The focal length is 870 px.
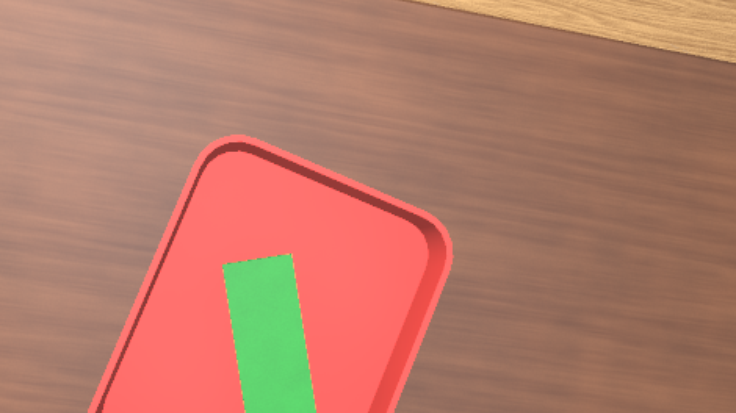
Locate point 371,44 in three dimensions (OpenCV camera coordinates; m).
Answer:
(0.002, -0.077, 0.417)

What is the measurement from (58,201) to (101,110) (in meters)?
0.045

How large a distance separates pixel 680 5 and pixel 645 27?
0.190 feet

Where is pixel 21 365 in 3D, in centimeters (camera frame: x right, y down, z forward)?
(-15.4, 7.1, 38.1)

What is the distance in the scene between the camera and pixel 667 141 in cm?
44.0

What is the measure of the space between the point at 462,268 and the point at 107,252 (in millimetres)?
166

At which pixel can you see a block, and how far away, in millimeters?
[271,351], 366 millimeters

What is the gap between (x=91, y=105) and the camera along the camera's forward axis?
1.290 ft

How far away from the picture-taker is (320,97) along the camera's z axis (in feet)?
1.349

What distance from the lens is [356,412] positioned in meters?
0.402

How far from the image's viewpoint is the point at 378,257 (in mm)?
408

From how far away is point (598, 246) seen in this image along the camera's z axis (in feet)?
1.412

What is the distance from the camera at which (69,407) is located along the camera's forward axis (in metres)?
0.384

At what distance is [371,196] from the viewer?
37.8cm

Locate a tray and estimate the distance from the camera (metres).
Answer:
[349,323], 0.404 metres
